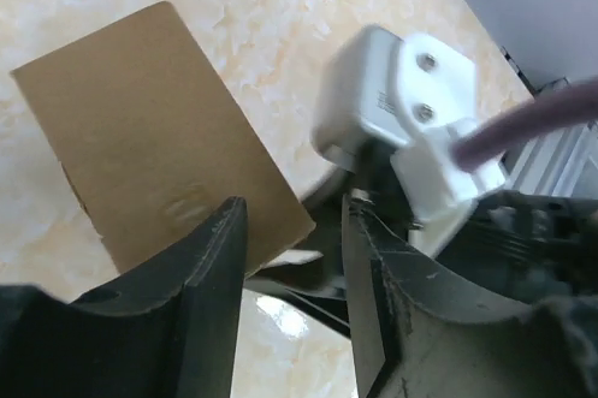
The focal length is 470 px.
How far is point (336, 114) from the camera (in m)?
0.135
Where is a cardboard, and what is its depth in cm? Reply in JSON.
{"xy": [152, 140], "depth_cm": 16.2}
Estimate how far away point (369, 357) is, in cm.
9.3
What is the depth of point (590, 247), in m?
0.164
